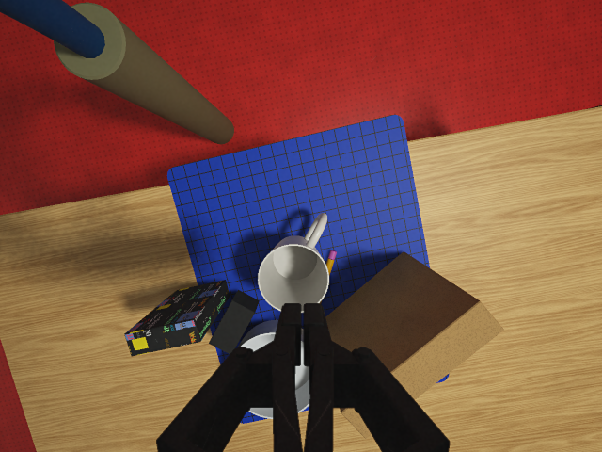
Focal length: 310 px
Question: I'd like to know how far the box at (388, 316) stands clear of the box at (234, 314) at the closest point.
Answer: 9.7 centimetres

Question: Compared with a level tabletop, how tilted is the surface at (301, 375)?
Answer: 0 degrees

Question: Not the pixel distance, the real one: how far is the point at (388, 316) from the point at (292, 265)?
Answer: 15.7 centimetres

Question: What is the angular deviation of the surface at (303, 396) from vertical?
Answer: 4 degrees

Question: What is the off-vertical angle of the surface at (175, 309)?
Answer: 0 degrees

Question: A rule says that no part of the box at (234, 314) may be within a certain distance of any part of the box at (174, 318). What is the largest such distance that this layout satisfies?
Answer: 0.6 centimetres

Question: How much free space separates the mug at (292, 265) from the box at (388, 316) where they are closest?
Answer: 5.5 centimetres

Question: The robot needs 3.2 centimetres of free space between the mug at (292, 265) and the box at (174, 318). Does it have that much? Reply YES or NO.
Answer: YES

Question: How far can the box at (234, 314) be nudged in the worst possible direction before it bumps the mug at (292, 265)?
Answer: 4.6 centimetres

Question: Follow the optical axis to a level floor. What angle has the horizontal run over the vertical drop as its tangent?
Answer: 8 degrees

